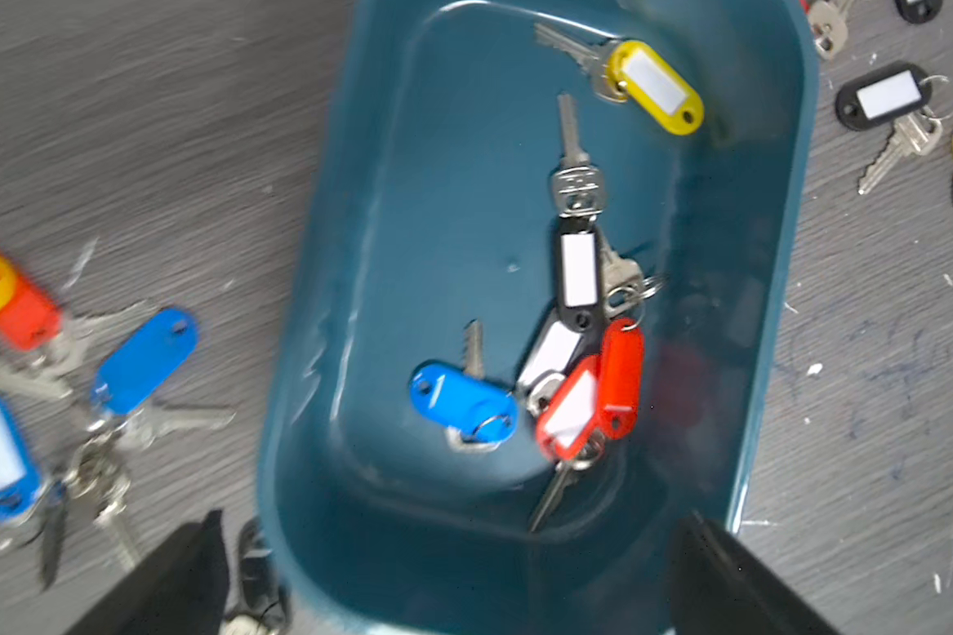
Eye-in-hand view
The arm must reach the black-tagged key located at (892,91), starting from the red tag located at (621,339); which direction across the image is that, left or right?
(a) left
(b) right
-> (b) right
Which has fewer pixel columns between it and the image's right edge: the black-tagged key located at (892,91) or the red tag located at (621,339)?
(a) the red tag
(b) the black-tagged key
-> (b) the black-tagged key
With scissors working down from the picture's top, which of the black-tagged key located at (892,91) or the red tag located at (621,339) do they reach first?
(a) the black-tagged key
(b) the red tag
-> (a) the black-tagged key
